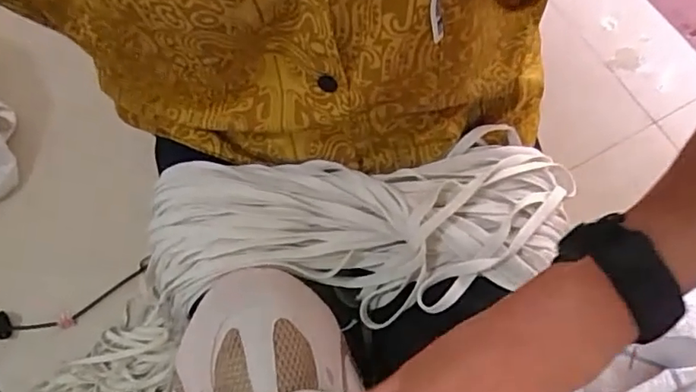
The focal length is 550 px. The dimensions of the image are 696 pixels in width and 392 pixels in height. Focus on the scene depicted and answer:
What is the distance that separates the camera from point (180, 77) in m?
0.34

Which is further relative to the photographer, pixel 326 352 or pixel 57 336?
pixel 57 336

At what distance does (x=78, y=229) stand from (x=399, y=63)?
81.7 centimetres

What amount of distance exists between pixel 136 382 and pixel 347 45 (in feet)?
1.78

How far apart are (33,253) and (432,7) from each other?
0.83m

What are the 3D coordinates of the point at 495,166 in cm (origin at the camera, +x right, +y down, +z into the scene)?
(10.0, -2.0, 37.7)

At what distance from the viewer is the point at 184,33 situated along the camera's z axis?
0.966 ft

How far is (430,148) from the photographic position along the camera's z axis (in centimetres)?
39.8

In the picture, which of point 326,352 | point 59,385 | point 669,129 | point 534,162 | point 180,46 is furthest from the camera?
point 669,129

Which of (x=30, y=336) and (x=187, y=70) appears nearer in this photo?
(x=187, y=70)

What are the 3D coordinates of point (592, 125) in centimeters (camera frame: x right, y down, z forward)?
(37.2, -10.7, 84.2)

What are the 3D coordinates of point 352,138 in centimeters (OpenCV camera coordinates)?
(0.3, -4.0, 38.9)

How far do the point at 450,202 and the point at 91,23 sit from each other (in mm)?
237

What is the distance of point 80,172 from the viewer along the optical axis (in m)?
0.96

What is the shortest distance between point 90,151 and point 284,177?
73.6 centimetres

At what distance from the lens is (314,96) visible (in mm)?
340

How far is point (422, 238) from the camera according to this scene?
1.163 feet

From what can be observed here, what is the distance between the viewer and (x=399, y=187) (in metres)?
0.37

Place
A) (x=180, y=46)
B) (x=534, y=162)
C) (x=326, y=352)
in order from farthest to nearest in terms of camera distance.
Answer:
1. (x=534, y=162)
2. (x=326, y=352)
3. (x=180, y=46)

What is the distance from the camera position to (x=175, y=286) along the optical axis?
38.8 cm

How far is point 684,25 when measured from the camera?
878 millimetres

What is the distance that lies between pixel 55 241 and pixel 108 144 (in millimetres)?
201

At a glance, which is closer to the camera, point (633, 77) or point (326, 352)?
point (326, 352)
